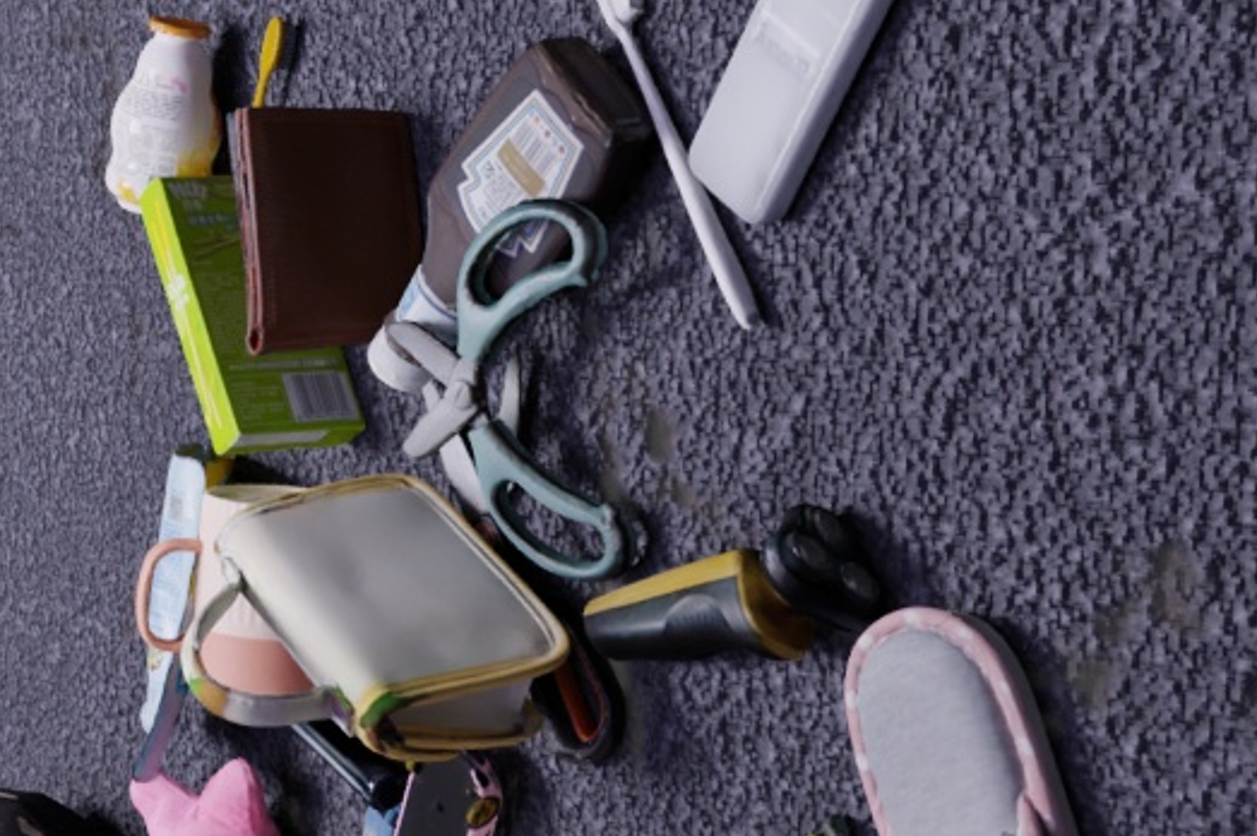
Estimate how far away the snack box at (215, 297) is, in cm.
119.3
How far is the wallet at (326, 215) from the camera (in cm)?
111.8
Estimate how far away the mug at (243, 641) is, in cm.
121.0
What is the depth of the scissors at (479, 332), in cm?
102.5
